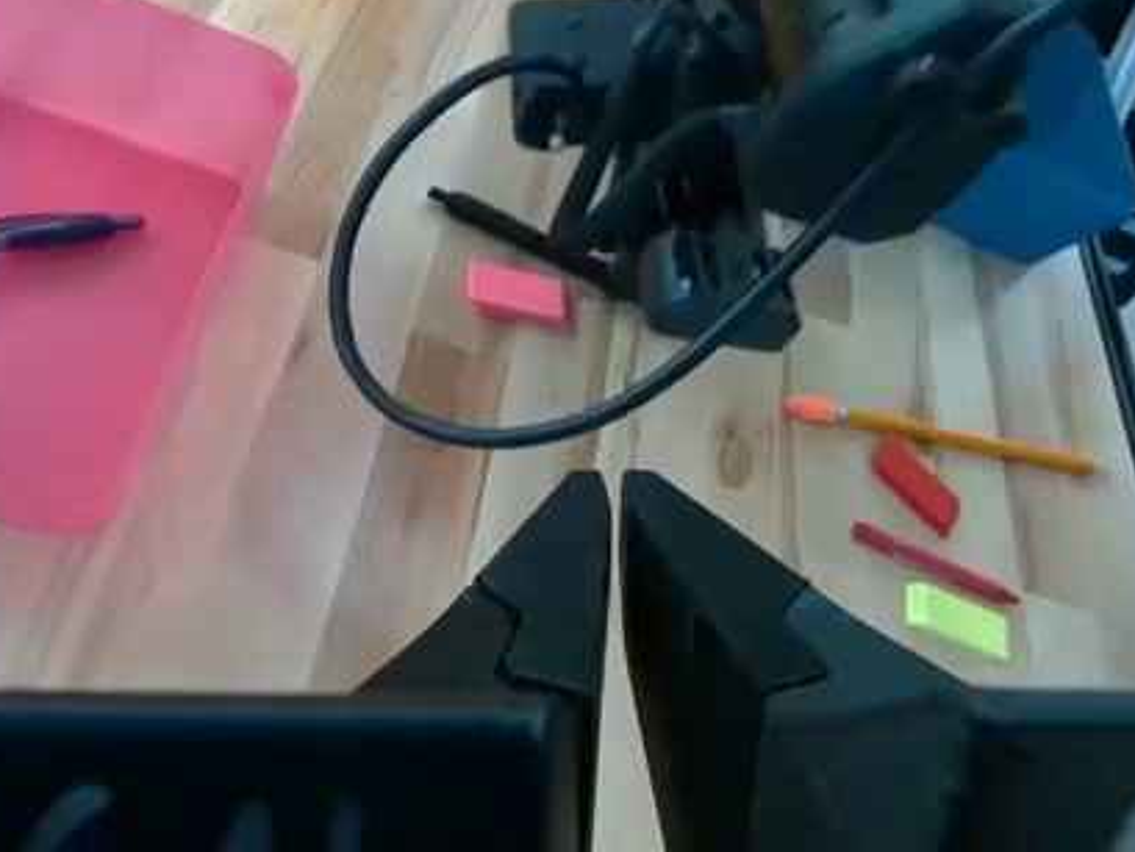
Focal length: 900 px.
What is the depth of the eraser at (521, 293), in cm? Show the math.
Real size ≈ 4.5 cm
Opposite edges: (467, 285), (566, 301)
Apparent size = √((566 − 467)² + (301 − 285)²) = 100 px
Depth = focal length × real size / apparent size = 900 × 4.5 / 100 = 40.5 cm
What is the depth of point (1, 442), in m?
0.299
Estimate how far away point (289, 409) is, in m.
0.343
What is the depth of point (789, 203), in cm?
25.9
